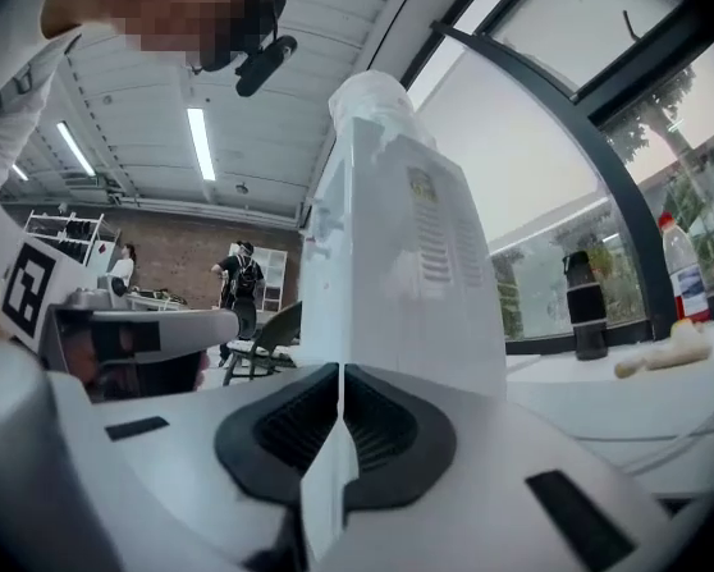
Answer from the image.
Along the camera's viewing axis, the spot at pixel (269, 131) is 1.86 m out.
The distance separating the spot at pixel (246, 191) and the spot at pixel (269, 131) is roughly 0.95 m.
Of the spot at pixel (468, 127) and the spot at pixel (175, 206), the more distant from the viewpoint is the spot at pixel (175, 206).
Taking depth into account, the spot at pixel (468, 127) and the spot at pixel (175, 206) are 4.26 m apart.
